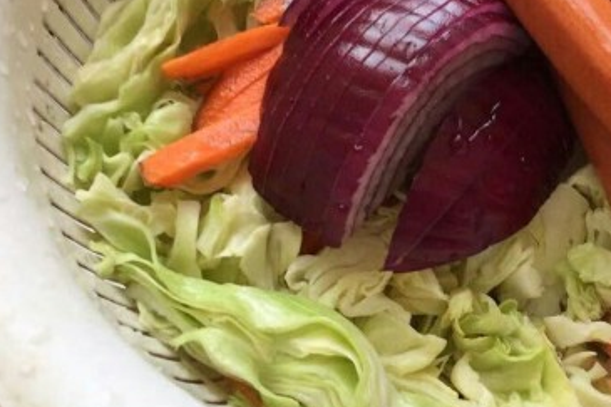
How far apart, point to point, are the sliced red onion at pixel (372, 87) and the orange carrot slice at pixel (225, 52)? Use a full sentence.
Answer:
Measured in 3D, the distance from the sliced red onion at pixel (372, 87) to the orange carrot slice at pixel (225, 52) is 5 cm.
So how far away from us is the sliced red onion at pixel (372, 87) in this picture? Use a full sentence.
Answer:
The z-distance from the camera to the sliced red onion at pixel (372, 87) is 37 cm.
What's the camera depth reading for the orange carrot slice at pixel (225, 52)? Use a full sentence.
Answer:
The distance between the lens and the orange carrot slice at pixel (225, 52) is 40 cm.
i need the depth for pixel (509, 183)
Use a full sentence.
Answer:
From where the picture was taken, pixel (509, 183) is about 39 cm away.
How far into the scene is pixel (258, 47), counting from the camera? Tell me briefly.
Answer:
Along the camera's viewing axis, pixel (258, 47) is 41 cm out.
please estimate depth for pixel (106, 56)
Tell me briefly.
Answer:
The range from the camera to pixel (106, 56) is 40 cm.
